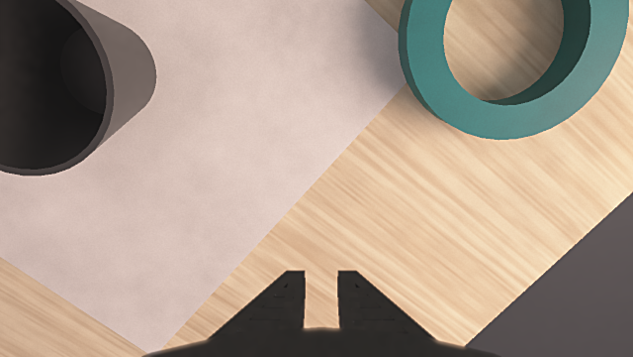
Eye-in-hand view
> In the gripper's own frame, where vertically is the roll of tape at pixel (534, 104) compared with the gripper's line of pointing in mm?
26 millimeters up
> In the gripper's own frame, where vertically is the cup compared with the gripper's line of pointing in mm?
36 millimeters up
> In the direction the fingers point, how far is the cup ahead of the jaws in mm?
159 millimeters
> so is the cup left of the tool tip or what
Yes
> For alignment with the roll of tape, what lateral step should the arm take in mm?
117 millimeters to the right
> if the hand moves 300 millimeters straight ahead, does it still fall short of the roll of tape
No
